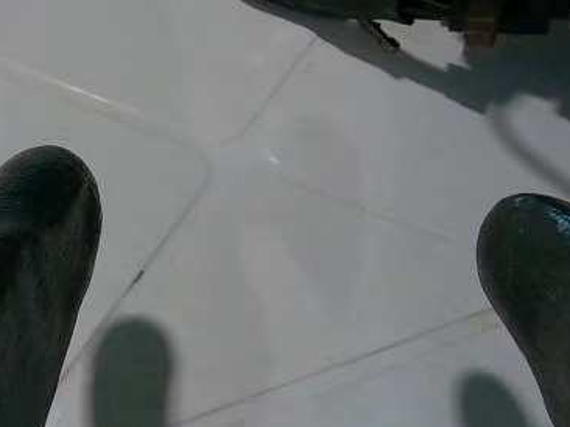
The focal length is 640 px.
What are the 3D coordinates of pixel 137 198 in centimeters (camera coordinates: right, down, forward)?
(-4.0, -0.4, 17.2)

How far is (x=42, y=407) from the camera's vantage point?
8.0cm

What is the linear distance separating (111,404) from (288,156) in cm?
8.9

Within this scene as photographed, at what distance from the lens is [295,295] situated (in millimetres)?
167

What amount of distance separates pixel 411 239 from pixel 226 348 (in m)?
0.07

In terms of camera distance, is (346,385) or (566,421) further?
(346,385)

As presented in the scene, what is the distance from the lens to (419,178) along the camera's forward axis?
20.3 cm

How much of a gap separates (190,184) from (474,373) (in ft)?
0.30

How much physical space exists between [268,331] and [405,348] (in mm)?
36

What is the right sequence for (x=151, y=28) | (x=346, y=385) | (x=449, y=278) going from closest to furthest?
1. (x=346, y=385)
2. (x=449, y=278)
3. (x=151, y=28)

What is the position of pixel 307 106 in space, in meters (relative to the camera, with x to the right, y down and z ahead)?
(0.007, -0.035, 0.209)

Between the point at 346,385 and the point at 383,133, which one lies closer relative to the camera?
the point at 346,385

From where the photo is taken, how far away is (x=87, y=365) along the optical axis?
0.478 feet

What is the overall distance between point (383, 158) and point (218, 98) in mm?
56

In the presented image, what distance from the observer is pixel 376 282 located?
0.18 m

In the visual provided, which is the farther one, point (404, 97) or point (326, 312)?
point (404, 97)

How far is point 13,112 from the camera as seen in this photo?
0.588 feet

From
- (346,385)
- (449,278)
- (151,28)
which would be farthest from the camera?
(151,28)

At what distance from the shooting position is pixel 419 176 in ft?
0.67

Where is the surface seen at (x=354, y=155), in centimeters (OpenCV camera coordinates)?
(2.2, -1.9, 20.2)

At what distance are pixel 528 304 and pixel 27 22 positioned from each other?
0.18 meters

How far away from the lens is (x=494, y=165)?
0.21m

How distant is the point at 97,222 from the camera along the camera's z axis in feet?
0.33
